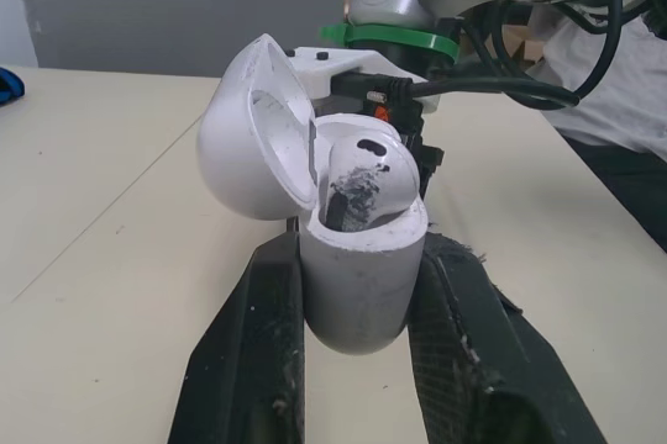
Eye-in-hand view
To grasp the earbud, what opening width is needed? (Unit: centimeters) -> 1.4 centimeters
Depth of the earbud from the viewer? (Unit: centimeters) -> 7.2 centimeters
